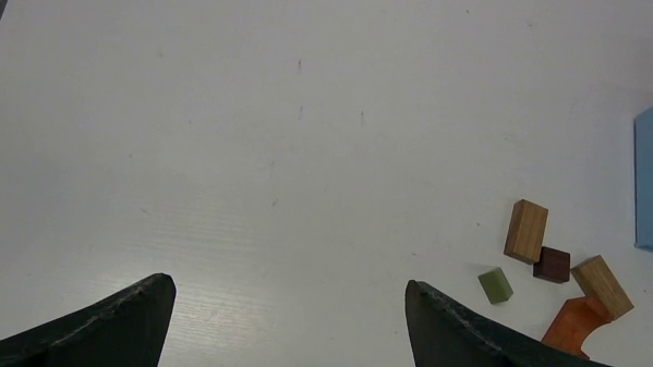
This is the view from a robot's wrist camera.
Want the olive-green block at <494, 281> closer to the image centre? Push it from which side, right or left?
right
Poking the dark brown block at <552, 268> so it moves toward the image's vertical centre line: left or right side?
right
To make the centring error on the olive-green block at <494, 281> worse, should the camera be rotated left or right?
left
